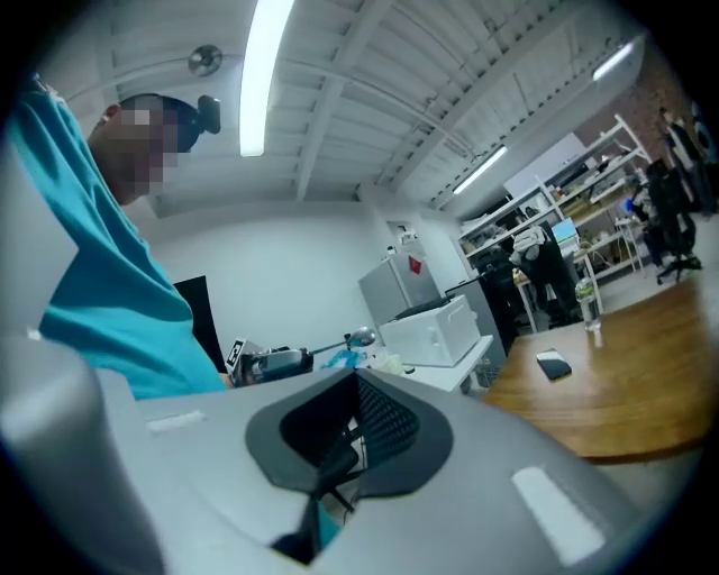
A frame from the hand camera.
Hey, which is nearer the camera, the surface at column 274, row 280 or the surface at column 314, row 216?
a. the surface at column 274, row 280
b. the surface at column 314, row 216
a.
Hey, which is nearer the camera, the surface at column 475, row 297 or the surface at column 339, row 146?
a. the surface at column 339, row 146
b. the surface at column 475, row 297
b.
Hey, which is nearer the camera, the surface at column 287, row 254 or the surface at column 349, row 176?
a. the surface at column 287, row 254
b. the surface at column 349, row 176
a.
